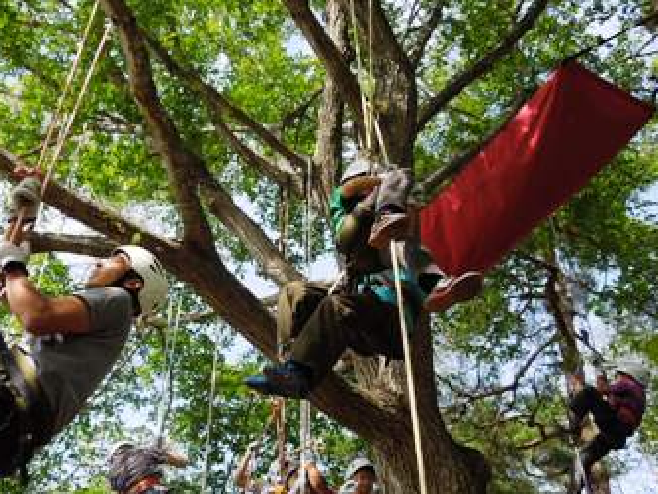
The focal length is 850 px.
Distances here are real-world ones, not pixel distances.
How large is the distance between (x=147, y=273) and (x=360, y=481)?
140 inches

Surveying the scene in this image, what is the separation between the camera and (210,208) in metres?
5.86

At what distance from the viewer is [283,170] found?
658 centimetres

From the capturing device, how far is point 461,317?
10826 millimetres

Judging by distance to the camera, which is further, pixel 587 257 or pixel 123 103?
pixel 587 257

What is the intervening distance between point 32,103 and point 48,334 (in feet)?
16.9

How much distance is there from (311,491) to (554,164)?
2731mm

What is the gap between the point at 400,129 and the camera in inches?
221

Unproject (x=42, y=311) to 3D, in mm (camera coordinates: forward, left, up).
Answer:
(2698, 935, -209)

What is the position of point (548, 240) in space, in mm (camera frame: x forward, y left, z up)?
(10787, -2708, 86)

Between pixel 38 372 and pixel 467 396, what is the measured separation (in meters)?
6.88

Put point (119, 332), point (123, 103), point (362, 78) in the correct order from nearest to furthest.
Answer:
point (119, 332) < point (362, 78) < point (123, 103)

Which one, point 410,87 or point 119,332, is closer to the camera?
point 119,332

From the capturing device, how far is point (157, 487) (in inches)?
225

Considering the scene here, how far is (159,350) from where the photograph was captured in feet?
28.7

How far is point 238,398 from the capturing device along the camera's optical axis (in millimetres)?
9382

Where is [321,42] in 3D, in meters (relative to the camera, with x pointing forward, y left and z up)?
(5.11, 0.05, 1.23)

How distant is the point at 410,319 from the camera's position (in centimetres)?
393

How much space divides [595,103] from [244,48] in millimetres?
4961

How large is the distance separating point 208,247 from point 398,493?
1.66 metres

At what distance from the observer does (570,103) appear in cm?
532

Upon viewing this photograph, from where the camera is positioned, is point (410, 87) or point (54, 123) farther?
point (410, 87)

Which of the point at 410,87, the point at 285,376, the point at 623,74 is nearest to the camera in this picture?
the point at 285,376
